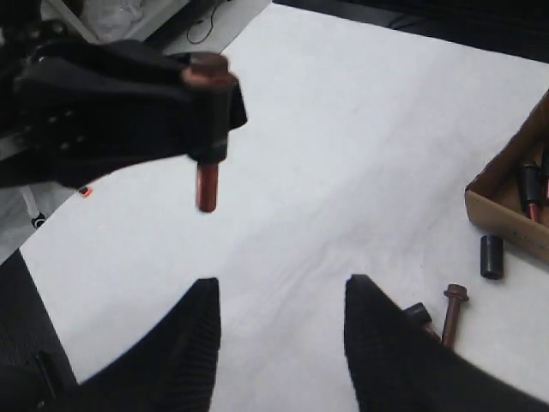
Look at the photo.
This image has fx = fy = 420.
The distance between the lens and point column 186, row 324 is 3.7 inches.
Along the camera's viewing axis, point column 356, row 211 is 17.7 inches out.
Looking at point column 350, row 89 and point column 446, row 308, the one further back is point column 350, row 89.
